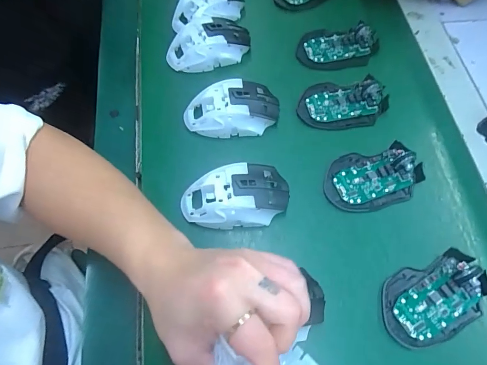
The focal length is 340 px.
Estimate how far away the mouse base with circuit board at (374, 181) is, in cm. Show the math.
Endpoints: (323, 192), (422, 164)
Actual span ~ 12.0 cm
Span in pixels = sqrt((422 - 323)**2 + (192 - 164)**2) = 103 px
Distance from the camera = focal length * actual span / span in pixels = 340 * 12.0 / 103 = 39.6 cm
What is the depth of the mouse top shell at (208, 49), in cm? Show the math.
Endpoints: (167, 51), (250, 41)
Actual span ~ 11.5 cm
Span in pixels = sqrt((250 - 167)**2 + (51 - 41)**2) = 84 px
Distance from the camera = focal length * actual span / span in pixels = 340 * 11.5 / 84 = 46.5 cm
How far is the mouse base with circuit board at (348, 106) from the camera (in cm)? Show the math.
Endpoints: (296, 113), (388, 97)
Actual span ~ 12.0 cm
Span in pixels = sqrt((388 - 296)**2 + (113 - 97)**2) = 93 px
Distance from the camera = focal length * actual span / span in pixels = 340 * 12.0 / 93 = 43.9 cm
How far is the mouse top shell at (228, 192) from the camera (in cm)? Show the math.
Endpoints: (180, 200), (289, 192)
Actual span ~ 11.9 cm
Span in pixels = sqrt((289 - 180)**2 + (200 - 192)**2) = 109 px
Distance from the camera = focal length * actual span / span in pixels = 340 * 11.9 / 109 = 37.1 cm
